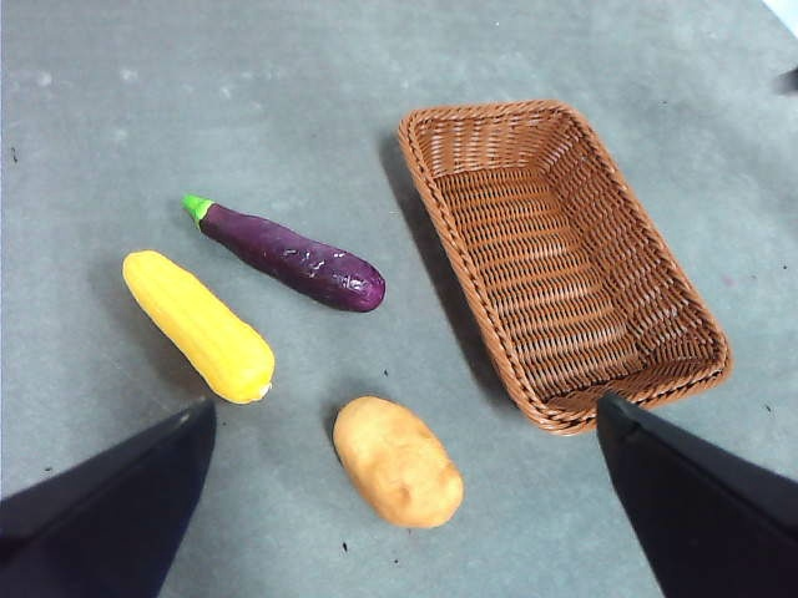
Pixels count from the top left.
the glossy purple eggplant at column 288, row 254 lateral offset from jaws: 88 millimeters left
the yellow corn cob at column 198, row 324 forward offset from fingertips along the gripper's axis: 221 millimeters
the yellow corn cob at column 198, row 324 horizontal offset from tool tip: 135 millimeters left
the glossy purple eggplant at column 288, row 254 approach depth from fingertips: 283 millimeters
